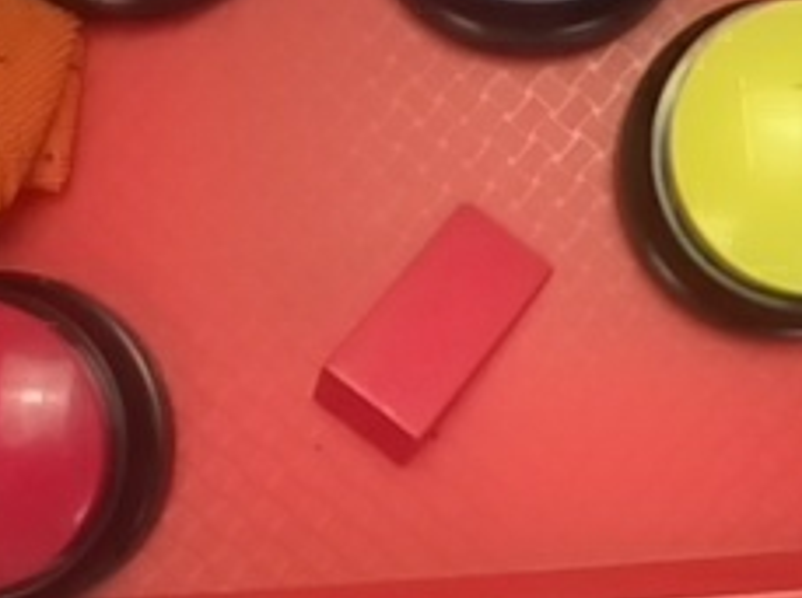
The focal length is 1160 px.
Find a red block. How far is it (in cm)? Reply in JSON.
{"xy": [432, 333], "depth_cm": 28.4}
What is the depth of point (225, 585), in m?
0.295
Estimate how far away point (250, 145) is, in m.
0.298
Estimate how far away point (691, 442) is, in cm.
30.0
